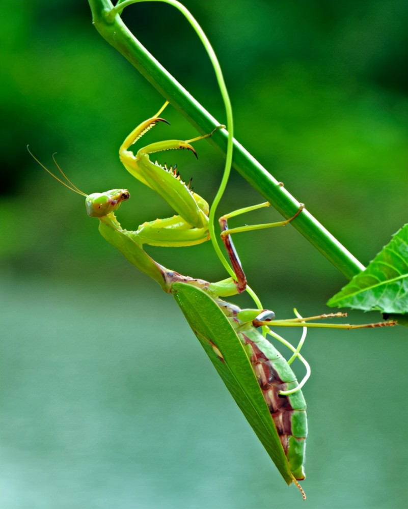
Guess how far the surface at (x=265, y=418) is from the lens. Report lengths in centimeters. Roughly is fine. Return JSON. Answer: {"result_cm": 17}
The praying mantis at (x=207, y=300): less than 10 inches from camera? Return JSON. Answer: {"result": true}
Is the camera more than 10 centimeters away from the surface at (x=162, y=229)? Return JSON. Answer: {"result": true}
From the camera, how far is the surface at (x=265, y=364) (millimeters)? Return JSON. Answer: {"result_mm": 180}
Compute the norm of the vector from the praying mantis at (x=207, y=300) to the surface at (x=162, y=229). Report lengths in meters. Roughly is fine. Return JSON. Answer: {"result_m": 0.02}
